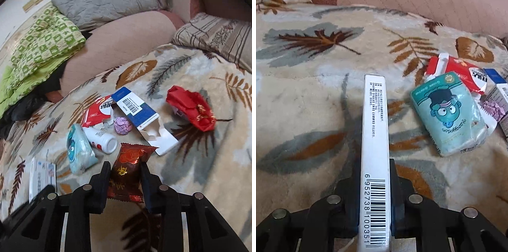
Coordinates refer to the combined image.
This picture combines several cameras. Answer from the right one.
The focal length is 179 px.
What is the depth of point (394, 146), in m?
0.15
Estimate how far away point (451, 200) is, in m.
0.13
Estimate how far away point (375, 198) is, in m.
0.07
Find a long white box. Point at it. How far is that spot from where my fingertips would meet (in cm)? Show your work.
Where the fingertips would meet: pixel (374, 164), depth ≈ 13.1 cm
Long white box: pixel (374, 154), depth ≈ 8.4 cm
Forward = object depth - fingertip depth = 8.4 - 13.1 = -4.7 cm
Right of the fingertips ≈ 0.0 cm
Down from the fingertips ≈ -1.7 cm
Straight-line distance = √(forward² + right² + down²) = √((-4.7)² + 0.0² + (-1.7)²) = 5.0 cm
